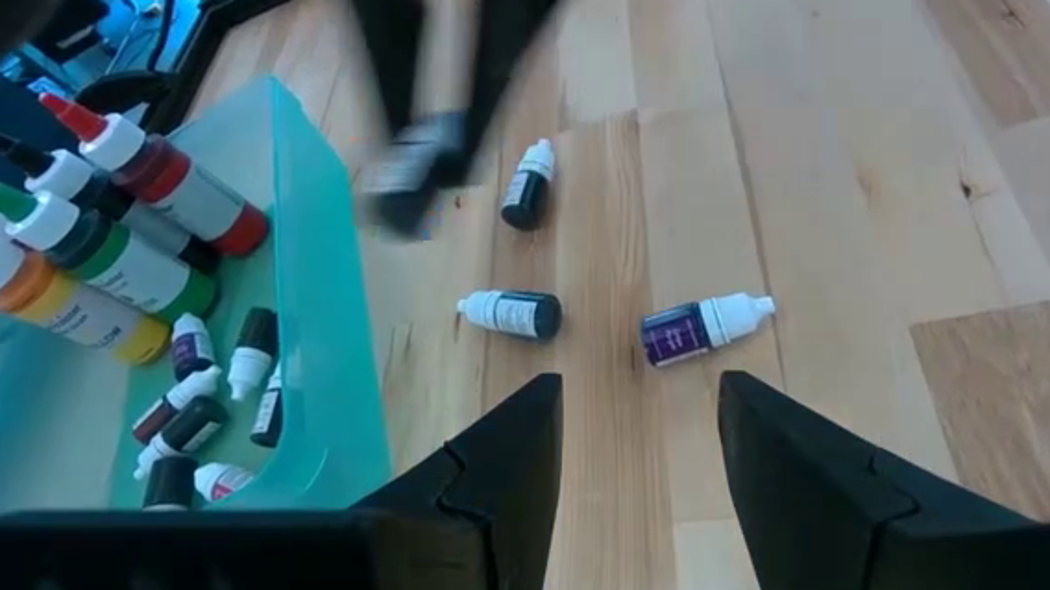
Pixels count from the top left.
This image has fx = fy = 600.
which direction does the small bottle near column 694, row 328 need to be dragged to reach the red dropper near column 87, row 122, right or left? left
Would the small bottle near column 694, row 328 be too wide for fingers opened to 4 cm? No
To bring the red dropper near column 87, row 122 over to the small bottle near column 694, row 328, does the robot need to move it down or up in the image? down
